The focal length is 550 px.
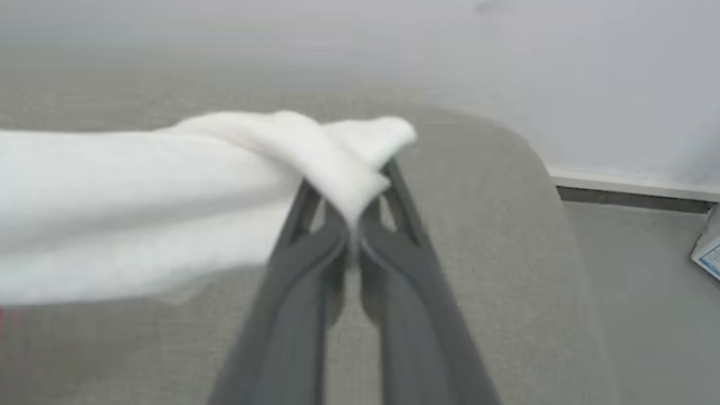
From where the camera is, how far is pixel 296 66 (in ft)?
2.290

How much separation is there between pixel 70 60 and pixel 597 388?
688mm

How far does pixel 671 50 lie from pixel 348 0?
42.2cm

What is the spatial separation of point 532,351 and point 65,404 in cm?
30.7

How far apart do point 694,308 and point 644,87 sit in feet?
1.156

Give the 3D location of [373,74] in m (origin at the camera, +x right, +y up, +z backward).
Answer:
(0.018, 0.170, -0.710)

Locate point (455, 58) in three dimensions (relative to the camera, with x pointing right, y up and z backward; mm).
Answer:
(124, 187, -693)

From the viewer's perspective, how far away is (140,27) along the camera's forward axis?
0.645 m

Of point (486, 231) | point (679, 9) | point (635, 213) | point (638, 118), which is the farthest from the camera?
point (635, 213)

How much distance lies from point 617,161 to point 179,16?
0.677 m

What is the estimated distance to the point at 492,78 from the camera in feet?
2.359

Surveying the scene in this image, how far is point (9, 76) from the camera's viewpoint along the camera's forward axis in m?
0.483

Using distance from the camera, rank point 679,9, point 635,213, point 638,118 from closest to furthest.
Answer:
point 679,9 → point 638,118 → point 635,213

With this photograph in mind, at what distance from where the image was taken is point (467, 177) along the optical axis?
0.498 metres

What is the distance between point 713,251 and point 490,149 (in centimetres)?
56.4

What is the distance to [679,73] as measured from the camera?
2.348ft

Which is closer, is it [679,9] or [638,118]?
[679,9]

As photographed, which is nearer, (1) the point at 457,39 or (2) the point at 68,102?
(2) the point at 68,102

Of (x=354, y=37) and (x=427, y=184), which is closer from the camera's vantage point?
(x=427, y=184)

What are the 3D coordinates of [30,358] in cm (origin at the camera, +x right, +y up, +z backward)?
(-20.4, -9.6, -34.2)

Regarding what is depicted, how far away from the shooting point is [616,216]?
91.6cm

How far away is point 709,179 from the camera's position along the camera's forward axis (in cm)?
88.7

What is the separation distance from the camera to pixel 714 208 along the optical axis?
0.903 m
